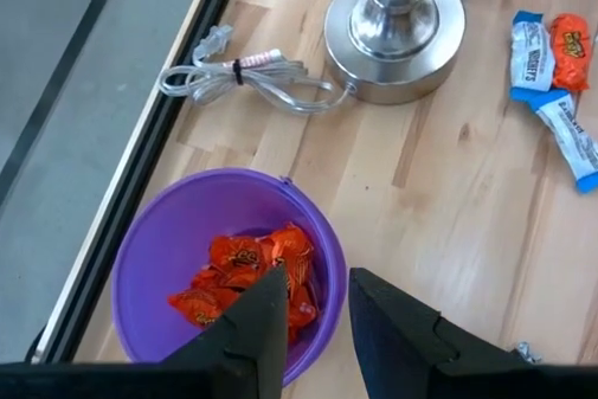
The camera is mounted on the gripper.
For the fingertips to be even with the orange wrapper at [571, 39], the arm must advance 268 millimetres.
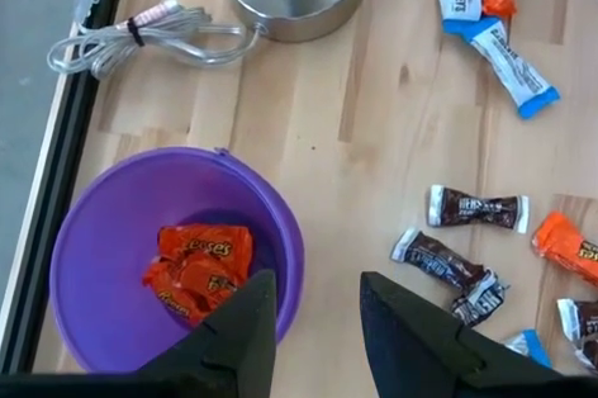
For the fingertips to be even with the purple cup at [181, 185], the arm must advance 187 millimetres.
